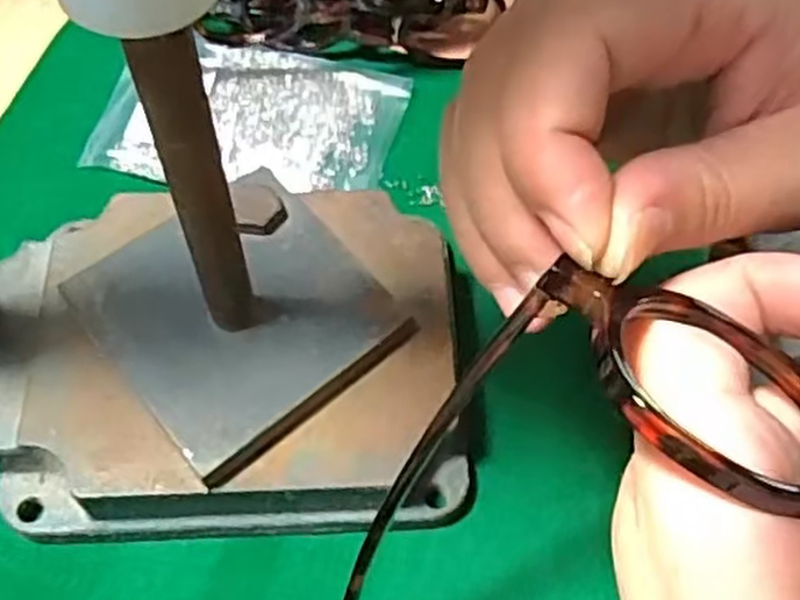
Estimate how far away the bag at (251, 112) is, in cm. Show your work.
Opposite edges: (107, 104), (396, 136)
True size ≈ 11.9 cm
Size in pixels = √((396 − 107)² + (136 − 104)²) = 291 px
Focal length ≈ 840 px
Distance from the camera = focal length × true size / size in pixels = 840 × 11.9 / 291 = 34.4 cm
